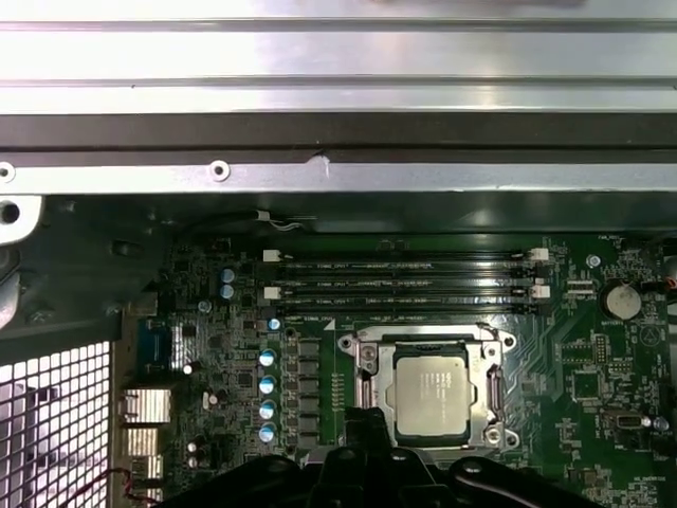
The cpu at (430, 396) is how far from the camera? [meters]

0.232 m

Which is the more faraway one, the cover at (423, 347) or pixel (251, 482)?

The cover at (423, 347)

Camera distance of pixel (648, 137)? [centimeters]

9.6 cm

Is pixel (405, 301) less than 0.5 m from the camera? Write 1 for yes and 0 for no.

1

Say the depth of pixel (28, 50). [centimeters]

27.1 cm

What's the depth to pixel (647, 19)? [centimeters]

27.6 cm

